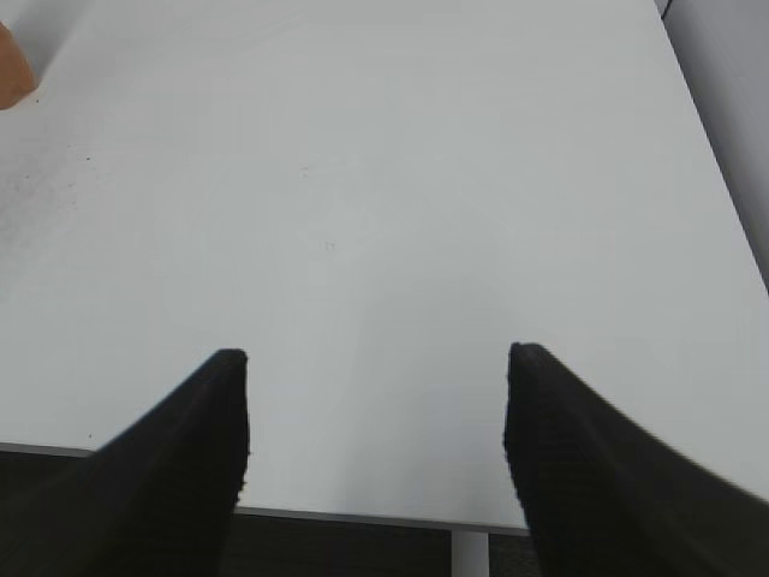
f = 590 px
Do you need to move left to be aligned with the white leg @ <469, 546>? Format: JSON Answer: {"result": false}
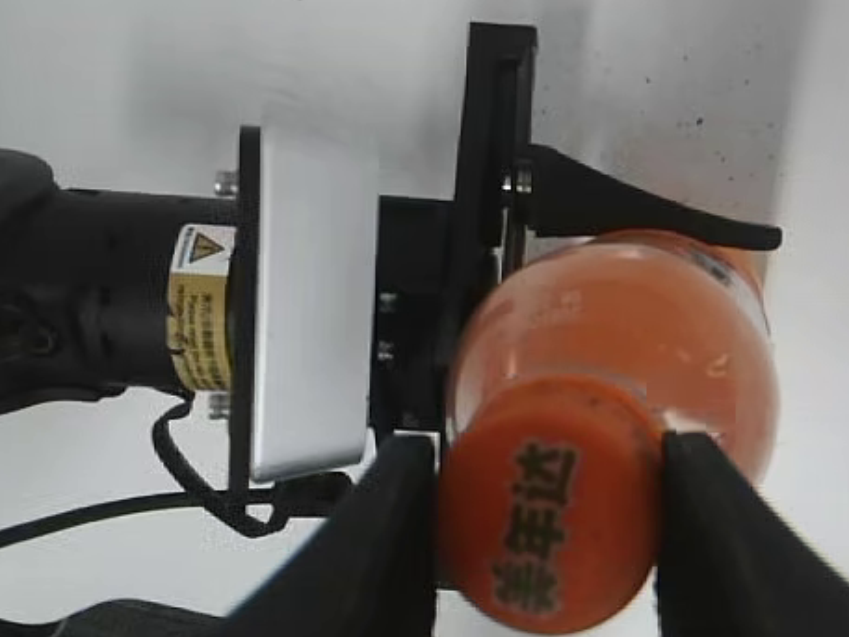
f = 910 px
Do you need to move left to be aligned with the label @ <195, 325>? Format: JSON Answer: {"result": true}
